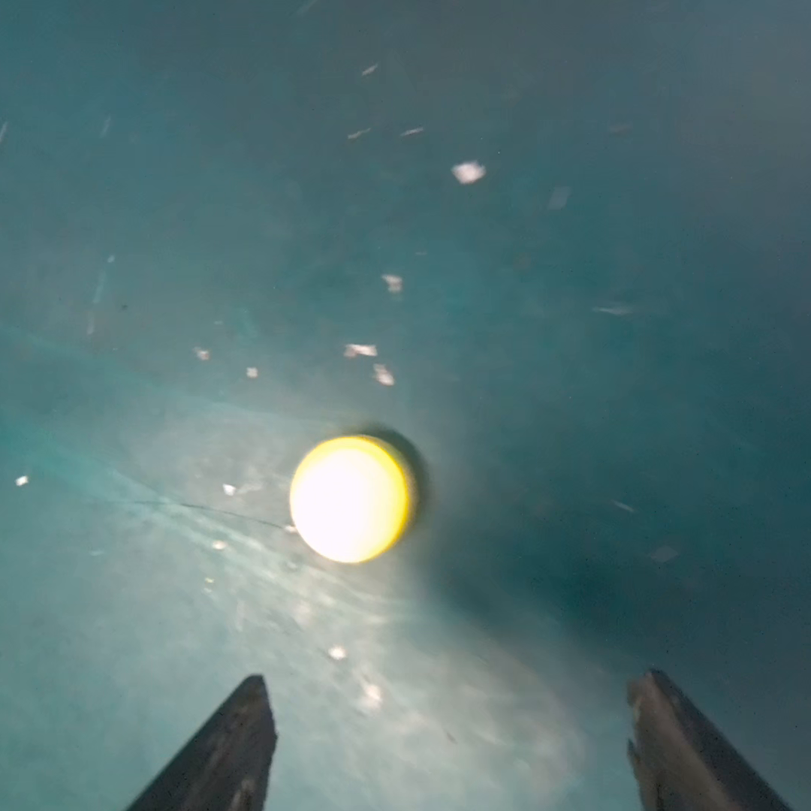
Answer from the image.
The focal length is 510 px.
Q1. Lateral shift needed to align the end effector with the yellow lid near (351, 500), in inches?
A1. left by 1.0 inches

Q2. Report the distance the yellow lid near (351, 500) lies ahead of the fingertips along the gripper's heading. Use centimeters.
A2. 5.4 centimeters

